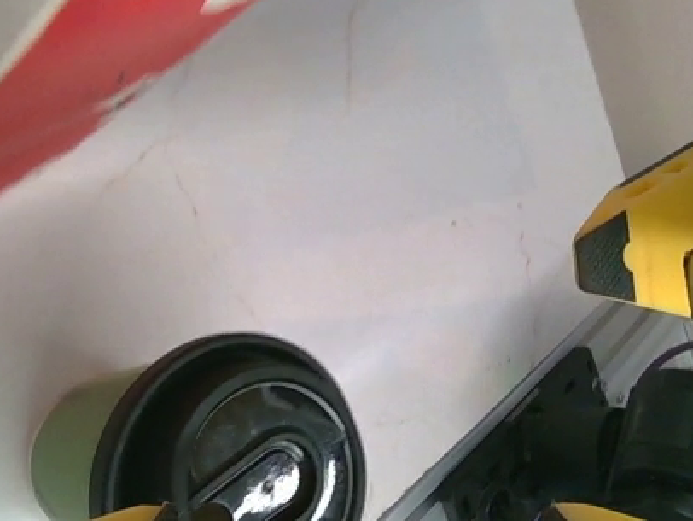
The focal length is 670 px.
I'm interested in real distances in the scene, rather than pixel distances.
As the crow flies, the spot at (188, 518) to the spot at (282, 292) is 7 inches.
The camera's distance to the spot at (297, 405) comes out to 8 inches.
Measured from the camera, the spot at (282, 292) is 14 inches away.
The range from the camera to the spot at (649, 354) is 24 inches.
